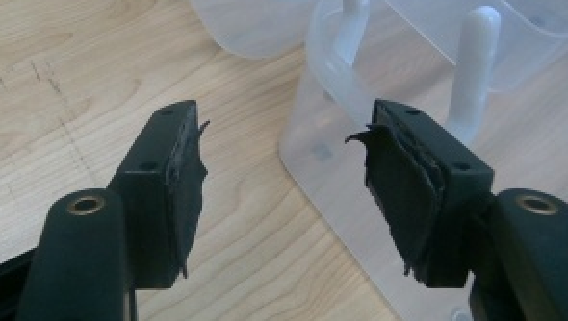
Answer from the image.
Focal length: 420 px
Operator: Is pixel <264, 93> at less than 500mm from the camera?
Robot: Yes.
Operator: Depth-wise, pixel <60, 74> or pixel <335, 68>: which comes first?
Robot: Pixel <335, 68>.
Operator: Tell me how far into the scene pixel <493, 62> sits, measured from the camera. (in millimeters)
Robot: Roughly 133mm.
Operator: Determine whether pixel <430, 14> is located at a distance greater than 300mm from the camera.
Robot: No.
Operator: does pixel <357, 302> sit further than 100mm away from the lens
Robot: Yes.
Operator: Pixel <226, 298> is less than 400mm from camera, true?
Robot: Yes.
